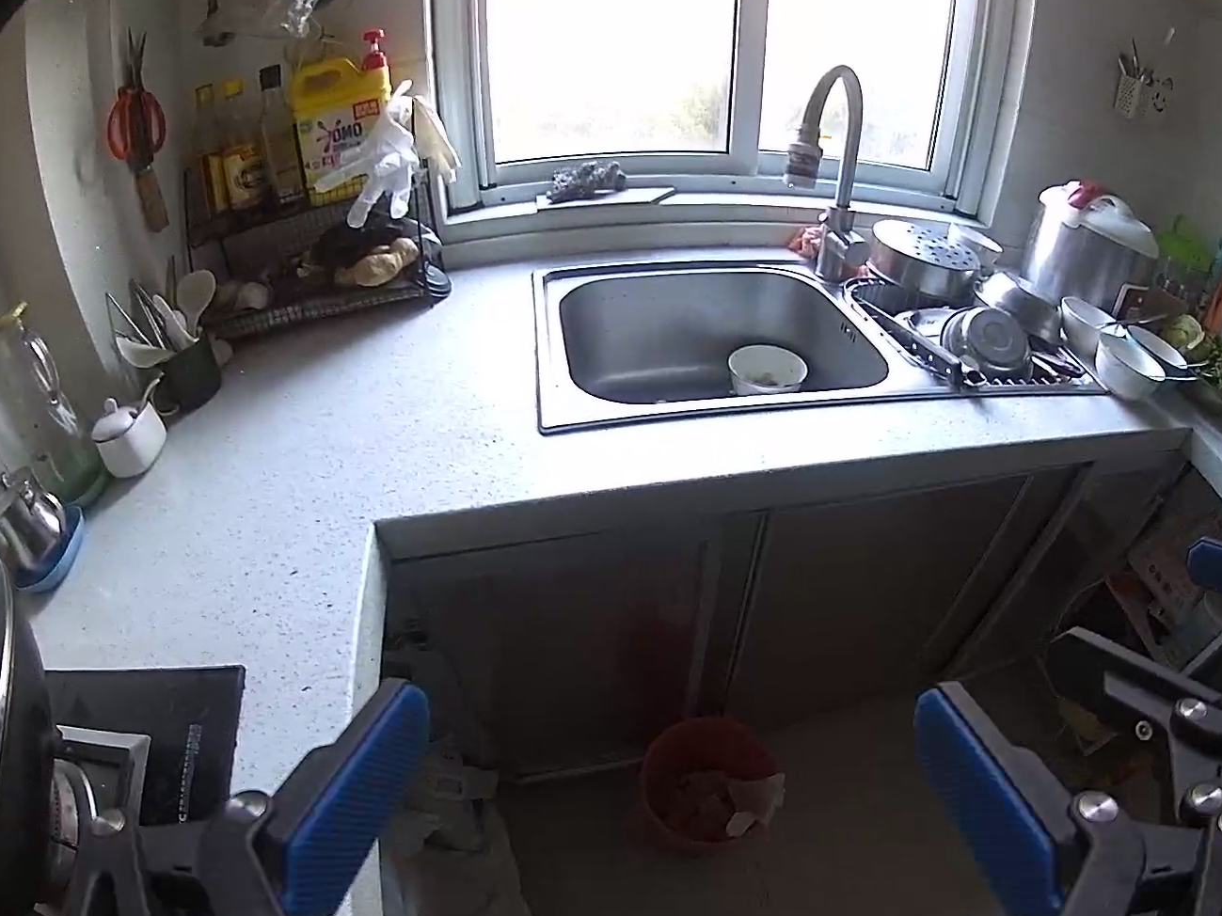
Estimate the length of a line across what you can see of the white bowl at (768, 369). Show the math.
Physical span ≈ 12.2 cm
Opposite edges: (729, 371), (807, 367)
Apparent span = sqrt((807 - 729)^2 + (371 - 367)^2) = 78 px
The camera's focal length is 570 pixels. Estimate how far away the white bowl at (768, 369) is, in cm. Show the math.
Distance = focal length * physical span / apparent span = 570 * 12.2 / 78 = 89.2 cm
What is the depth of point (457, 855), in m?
0.726
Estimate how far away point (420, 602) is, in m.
0.501
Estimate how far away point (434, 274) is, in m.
0.704
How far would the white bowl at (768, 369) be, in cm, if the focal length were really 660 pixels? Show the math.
Distance = focal length * physical span / apparent span = 660 * 12.2 / 78 = 103.2 cm
